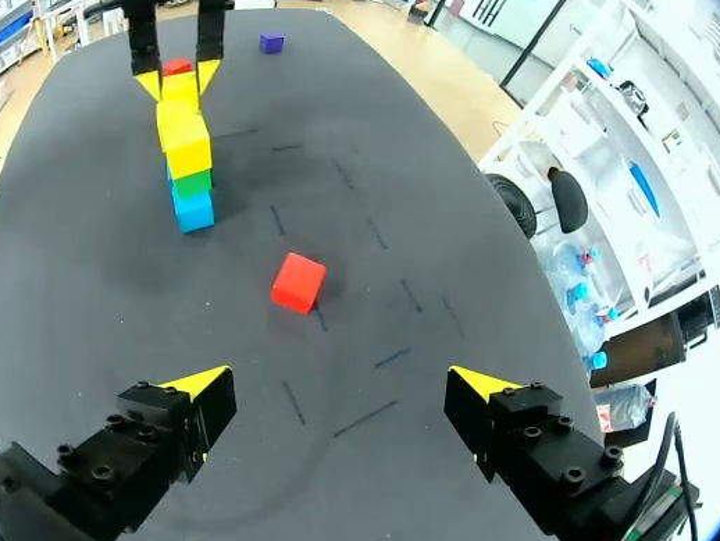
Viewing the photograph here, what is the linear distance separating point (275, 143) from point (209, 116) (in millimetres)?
97

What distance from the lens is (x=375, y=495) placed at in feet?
0.586

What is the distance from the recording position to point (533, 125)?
110.0 centimetres

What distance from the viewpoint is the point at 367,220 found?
0.279 metres

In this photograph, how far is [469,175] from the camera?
36.3 centimetres

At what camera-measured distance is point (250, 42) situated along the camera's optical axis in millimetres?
371

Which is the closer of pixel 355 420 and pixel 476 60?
pixel 355 420

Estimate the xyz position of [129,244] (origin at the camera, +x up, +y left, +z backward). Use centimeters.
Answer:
(2.2, 19.6, -19.5)

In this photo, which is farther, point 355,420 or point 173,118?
point 355,420

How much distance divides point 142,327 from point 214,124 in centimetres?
23.1

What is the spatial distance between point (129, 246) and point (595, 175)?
168.2 cm

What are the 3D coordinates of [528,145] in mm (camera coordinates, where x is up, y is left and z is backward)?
(652, -890, -1256)

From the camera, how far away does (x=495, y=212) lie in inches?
13.76

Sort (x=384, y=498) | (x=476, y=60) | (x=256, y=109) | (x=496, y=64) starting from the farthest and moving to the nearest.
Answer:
1. (x=476, y=60)
2. (x=496, y=64)
3. (x=256, y=109)
4. (x=384, y=498)

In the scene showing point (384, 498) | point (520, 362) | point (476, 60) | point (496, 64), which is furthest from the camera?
point (476, 60)

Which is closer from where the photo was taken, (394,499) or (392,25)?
(394,499)

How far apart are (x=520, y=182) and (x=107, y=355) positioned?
62.98 inches

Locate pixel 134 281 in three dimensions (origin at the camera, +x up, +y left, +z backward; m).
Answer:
(-0.009, 0.181, -0.185)

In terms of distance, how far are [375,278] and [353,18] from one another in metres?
3.254

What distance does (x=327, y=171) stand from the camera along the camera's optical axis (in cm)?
28.9

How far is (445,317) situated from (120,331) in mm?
279

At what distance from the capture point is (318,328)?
8.75 inches

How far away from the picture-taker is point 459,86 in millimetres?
2067
